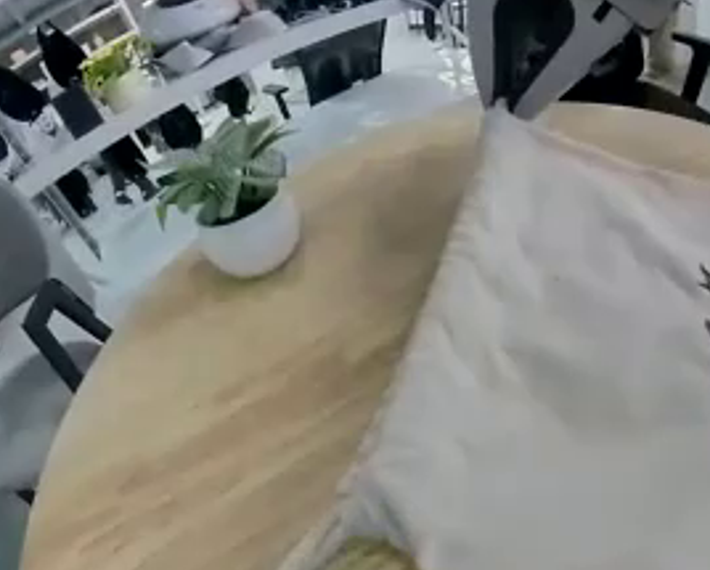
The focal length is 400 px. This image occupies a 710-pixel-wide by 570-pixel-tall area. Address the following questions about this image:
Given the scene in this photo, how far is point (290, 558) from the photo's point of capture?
0.12m

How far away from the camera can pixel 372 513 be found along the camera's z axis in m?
0.12

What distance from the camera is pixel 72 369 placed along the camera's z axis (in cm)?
53.3

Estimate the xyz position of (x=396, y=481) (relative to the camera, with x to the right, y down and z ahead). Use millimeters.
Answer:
(16, 64, 123)

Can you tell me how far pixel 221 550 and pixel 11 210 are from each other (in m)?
0.84

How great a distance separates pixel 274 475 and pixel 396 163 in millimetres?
250

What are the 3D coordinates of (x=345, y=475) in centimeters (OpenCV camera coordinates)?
(-0.2, 6.8, 13.3)

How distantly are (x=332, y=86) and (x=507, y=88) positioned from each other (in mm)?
1896

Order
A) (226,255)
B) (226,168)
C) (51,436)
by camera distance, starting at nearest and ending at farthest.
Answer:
(226,168)
(226,255)
(51,436)

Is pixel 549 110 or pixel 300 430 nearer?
pixel 300 430

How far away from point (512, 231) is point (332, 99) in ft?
6.16

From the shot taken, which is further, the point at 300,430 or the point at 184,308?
the point at 184,308

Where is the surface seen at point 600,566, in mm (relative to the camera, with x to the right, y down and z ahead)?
(78, 77, 95)

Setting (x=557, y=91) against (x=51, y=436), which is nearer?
(x=557, y=91)

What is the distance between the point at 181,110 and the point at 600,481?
1.75 m

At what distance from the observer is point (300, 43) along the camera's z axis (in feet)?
3.65

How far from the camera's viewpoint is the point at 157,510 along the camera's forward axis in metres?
0.14

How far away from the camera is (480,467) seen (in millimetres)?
126

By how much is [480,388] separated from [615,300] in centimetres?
8.0

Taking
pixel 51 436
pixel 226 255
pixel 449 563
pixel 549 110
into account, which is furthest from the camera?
pixel 51 436

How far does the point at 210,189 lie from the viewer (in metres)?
0.20

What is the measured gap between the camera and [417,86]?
172.4 cm

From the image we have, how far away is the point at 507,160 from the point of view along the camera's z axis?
0.24 m
